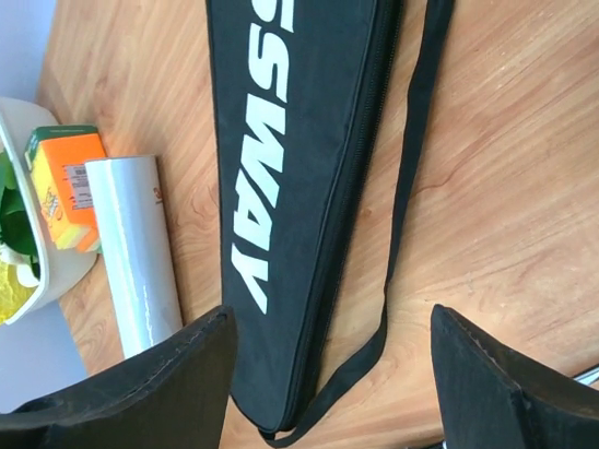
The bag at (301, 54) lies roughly 201 mm from the fingertips.
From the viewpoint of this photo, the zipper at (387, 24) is 251 mm away.
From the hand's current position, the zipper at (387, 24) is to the right.
